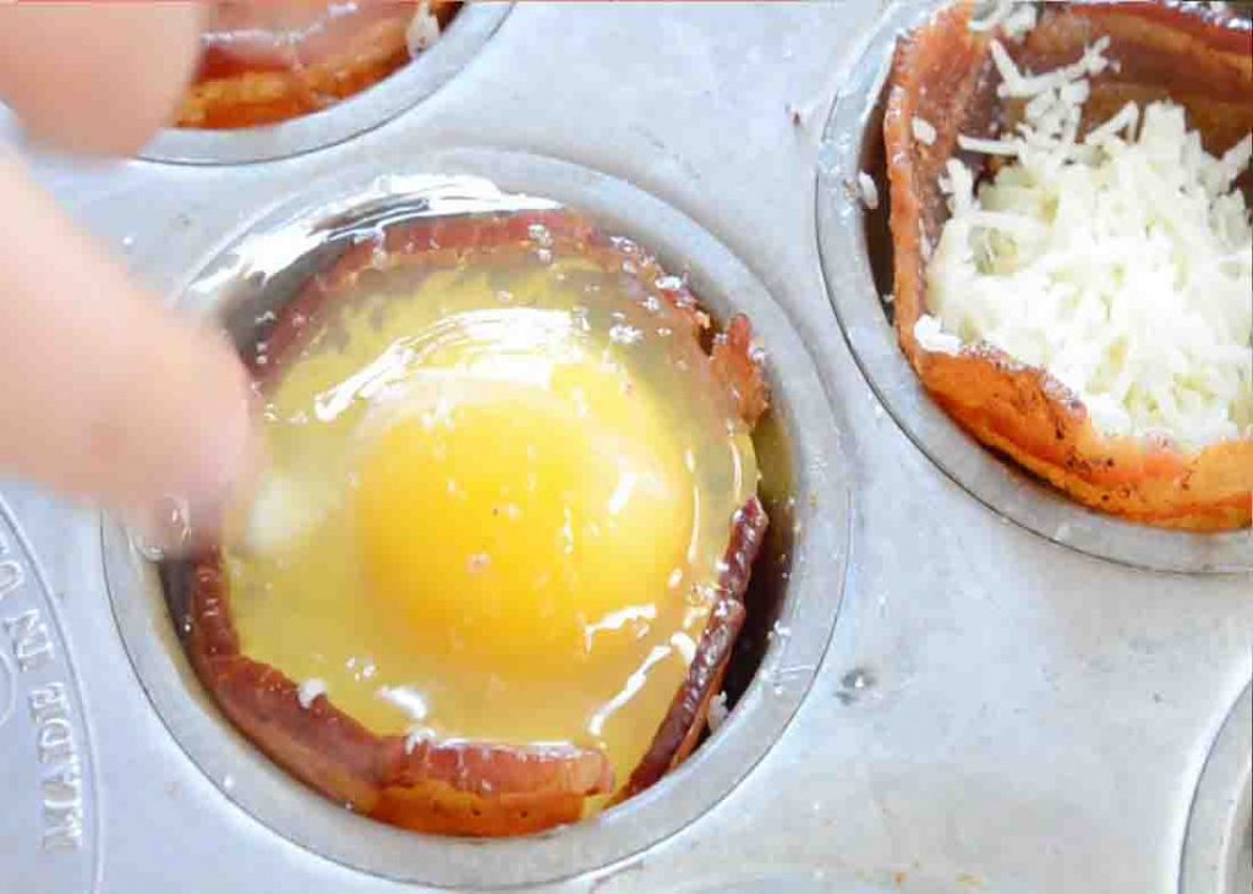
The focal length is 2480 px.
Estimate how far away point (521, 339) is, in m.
0.251
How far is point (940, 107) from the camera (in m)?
0.258
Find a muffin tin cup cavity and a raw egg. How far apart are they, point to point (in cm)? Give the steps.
Muffin tin cup cavity: at (775, 590), depth ≈ 24.4 cm
Raw egg: at (494, 503), depth ≈ 23.6 cm
Gap in the image plane ≈ 2.8 cm
Depth gap = 24.4 - 23.6 = 0.8 cm
Distance = √(gap in the image plane² + depth gap²) = √(2.8² + 0.8²) = 2.9 cm
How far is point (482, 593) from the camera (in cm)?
23.5
